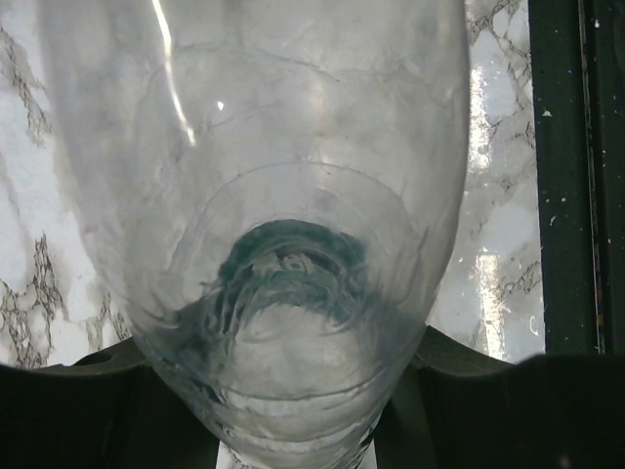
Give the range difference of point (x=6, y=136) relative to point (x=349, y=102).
It's 2.0 in deeper.
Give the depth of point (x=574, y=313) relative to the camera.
Somewhere near 9.7 in.
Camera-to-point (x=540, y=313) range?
Point (x=540, y=313) sits about 9.7 in away.
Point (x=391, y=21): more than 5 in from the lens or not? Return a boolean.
True
